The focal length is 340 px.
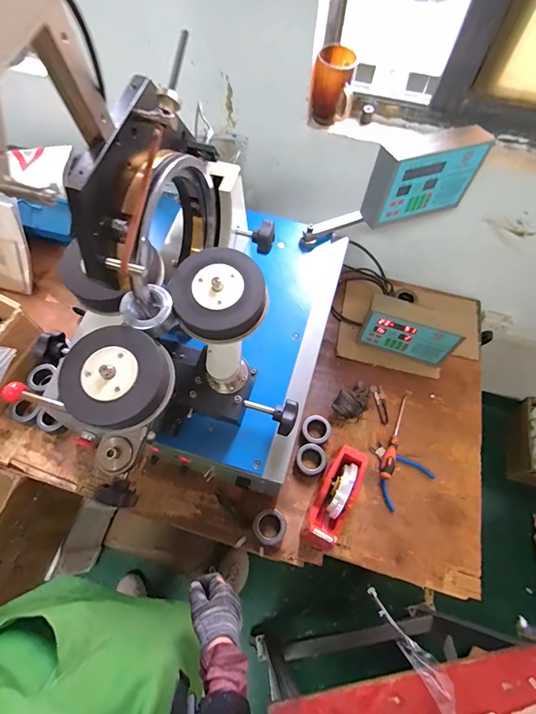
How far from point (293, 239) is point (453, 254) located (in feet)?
1.516

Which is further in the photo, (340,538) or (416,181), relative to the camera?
(340,538)

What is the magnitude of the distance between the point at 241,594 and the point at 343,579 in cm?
36.4

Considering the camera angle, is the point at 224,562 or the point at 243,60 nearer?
the point at 243,60

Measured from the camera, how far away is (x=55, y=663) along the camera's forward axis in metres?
0.390

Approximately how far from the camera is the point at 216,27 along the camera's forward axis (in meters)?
0.676

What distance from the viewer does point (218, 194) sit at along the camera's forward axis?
0.580 m

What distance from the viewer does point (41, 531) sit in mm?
887

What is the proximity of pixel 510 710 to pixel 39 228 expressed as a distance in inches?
57.39

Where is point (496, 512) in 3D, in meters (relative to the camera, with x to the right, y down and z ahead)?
(0.923, 0.629, 1.379)

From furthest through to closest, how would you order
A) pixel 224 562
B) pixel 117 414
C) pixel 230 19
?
pixel 224 562 > pixel 230 19 > pixel 117 414

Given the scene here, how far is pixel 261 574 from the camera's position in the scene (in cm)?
124.0

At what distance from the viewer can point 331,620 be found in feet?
3.819

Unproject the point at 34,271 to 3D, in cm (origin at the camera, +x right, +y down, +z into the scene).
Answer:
(-69.0, -25.4, 101.1)

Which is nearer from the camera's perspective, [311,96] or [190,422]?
[190,422]

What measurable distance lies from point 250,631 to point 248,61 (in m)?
1.564

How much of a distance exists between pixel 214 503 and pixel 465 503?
0.544 metres

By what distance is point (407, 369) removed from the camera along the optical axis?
904mm

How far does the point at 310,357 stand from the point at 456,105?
61.9cm

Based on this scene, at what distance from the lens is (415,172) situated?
0.641m

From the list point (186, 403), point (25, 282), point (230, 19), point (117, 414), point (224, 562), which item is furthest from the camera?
point (224, 562)

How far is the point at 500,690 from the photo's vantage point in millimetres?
585

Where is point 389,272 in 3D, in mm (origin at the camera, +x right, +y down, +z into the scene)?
(348, -242, 983)
